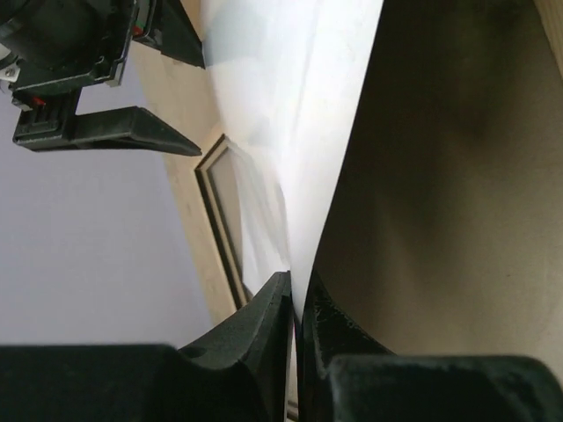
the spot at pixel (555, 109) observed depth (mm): 141
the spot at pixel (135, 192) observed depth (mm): 690
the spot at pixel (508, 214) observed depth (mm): 168
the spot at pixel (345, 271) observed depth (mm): 290
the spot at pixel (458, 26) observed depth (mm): 169
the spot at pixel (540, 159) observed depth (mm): 150
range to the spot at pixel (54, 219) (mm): 631
